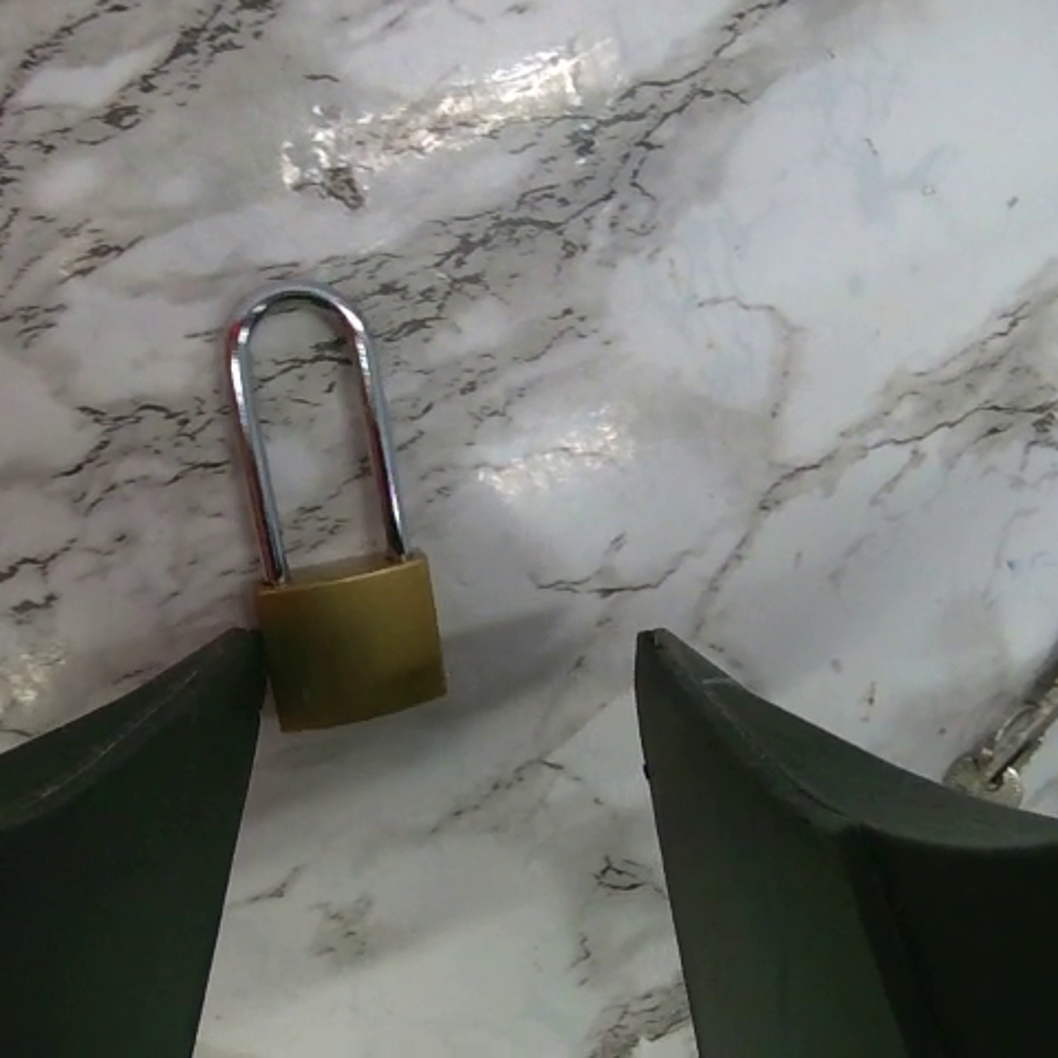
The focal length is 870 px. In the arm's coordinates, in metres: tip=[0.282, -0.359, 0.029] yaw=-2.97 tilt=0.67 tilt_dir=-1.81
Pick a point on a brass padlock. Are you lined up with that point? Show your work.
Brass padlock: at (349, 627)
Where the gripper would land if lowered straight down: (439, 637)
Gap right in the picture ≈ -0.016 m
Gap up in the picture ≈ 0.005 m
Picture right, in the arm's axes = (cos(yaw), sin(yaw)) = (cos(-2.97), sin(-2.97)) = (-0.985, -0.171)
Picture up, in the arm's axes = (-sin(yaw), cos(yaw)) = (0.171, -0.985)
Move = gap right × picture right + gap up × picture up = -0.016 × (-0.985, -0.171) + 0.005 × (0.171, -0.985) = (0.017, -0.002) m
Goal = tip + move = (0.282, -0.359) + (0.017, -0.002) = (0.299, -0.361) m
Length of the move = √(0.017² + (-0.002)²) = 0.017 m
Lined up (within 0.02 m)? 0.017 < 0.02, so yes
